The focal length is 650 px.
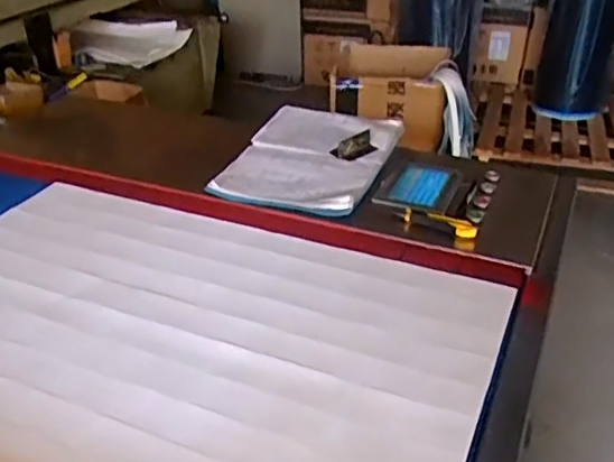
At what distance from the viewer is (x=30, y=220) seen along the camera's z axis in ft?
3.84

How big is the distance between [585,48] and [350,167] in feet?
5.37

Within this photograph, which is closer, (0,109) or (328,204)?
(328,204)

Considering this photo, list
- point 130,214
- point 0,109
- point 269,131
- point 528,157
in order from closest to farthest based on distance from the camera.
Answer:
point 130,214 → point 269,131 → point 0,109 → point 528,157

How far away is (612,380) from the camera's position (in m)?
1.64

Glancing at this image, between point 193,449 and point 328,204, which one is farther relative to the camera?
point 328,204

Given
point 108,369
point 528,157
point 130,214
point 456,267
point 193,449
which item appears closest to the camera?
point 193,449

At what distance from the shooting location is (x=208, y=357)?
0.87m

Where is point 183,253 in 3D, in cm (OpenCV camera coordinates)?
(-20.8, 3.9, 108.5)

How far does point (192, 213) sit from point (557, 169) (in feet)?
6.60

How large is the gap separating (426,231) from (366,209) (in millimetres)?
122

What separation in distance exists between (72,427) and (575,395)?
1.25m

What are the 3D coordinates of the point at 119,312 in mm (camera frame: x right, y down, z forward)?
(-278, 121, 959)

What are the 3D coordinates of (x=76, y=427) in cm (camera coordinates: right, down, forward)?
(-27.3, 23.3, 76.6)

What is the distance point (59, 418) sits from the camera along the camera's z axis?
781 millimetres

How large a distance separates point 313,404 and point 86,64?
2.34 metres

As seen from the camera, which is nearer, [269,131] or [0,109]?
[269,131]

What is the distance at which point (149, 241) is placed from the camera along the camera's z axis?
1120 mm

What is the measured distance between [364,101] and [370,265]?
1.29m

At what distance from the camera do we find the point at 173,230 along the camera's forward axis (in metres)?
1.14

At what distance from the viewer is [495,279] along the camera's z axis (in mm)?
1014

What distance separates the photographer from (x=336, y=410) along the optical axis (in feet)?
2.59

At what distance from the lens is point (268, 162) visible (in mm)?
1345
